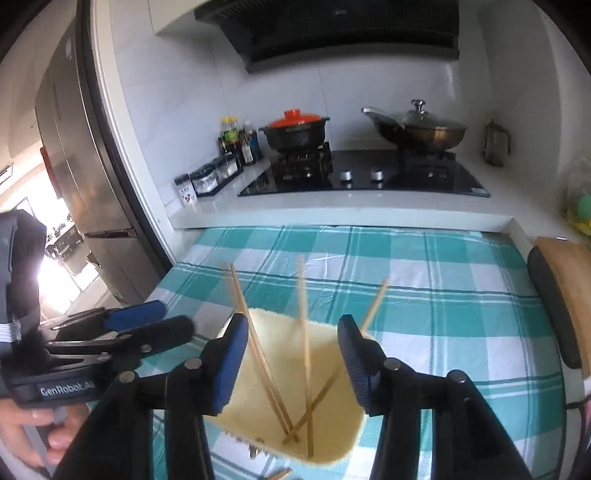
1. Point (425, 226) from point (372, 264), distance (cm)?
They're about 17.8 centimetres apart.
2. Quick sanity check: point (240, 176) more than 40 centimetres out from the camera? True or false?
True.
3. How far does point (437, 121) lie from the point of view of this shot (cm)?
Looks like 52.6 centimetres.
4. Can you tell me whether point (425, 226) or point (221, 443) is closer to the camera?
point (221, 443)
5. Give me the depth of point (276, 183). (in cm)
About 72.8 centimetres.
